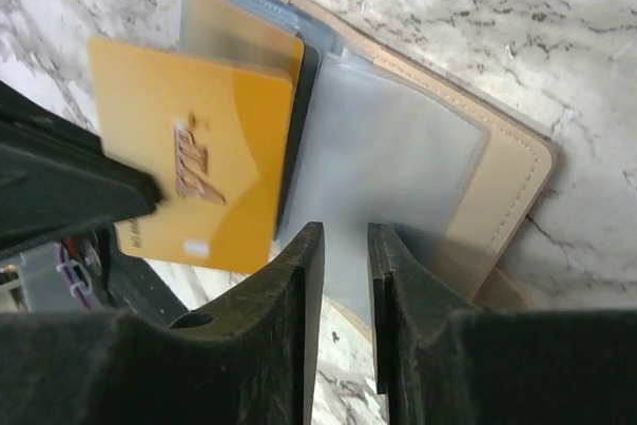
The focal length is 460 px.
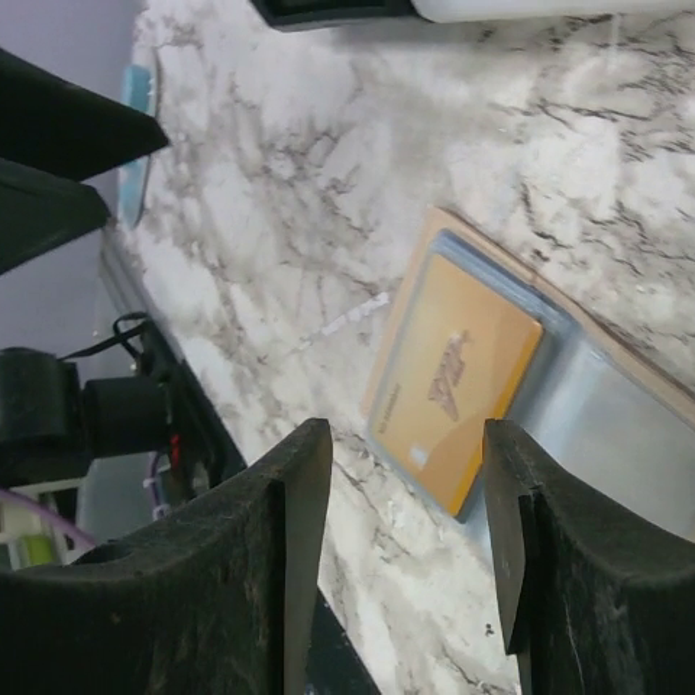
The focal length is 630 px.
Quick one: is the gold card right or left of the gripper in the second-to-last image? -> left
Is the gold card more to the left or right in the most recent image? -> right
